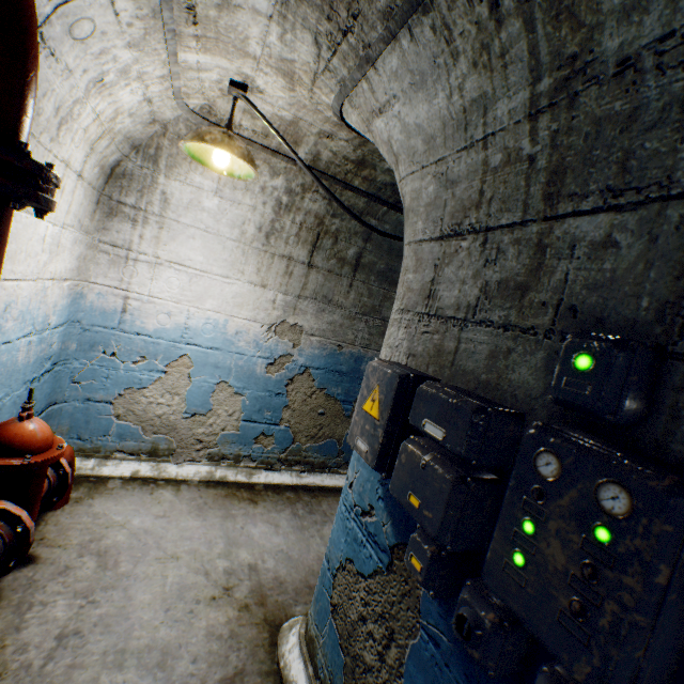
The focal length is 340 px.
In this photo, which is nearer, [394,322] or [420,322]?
[420,322]

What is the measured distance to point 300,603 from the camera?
2207mm

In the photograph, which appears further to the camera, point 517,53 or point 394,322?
point 394,322

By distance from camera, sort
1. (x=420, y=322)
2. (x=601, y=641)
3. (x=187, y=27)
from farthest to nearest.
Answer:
(x=187, y=27)
(x=420, y=322)
(x=601, y=641)

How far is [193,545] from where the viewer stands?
2447 mm

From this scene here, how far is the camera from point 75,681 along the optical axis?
4.92 feet

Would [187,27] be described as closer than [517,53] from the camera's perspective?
No

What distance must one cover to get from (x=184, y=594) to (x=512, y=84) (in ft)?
9.57

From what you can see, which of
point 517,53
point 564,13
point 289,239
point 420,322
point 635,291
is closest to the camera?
point 635,291

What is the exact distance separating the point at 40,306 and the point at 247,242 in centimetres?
159

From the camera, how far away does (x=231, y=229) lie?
3037mm

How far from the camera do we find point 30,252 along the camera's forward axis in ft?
5.85

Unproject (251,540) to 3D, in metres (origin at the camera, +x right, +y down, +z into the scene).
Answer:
(-0.70, 1.54, 2.66)

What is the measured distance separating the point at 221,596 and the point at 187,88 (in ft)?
10.4

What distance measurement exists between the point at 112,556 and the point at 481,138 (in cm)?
302

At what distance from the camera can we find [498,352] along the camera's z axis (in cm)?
108

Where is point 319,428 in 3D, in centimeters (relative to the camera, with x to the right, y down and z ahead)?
(-25, 93, 371)

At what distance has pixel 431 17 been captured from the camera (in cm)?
118

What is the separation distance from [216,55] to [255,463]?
326 centimetres

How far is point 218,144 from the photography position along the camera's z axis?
6.40 ft

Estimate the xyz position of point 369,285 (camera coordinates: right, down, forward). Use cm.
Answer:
(29, -60, 365)

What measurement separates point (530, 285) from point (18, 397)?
108 inches

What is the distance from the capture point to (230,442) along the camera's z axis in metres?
3.37
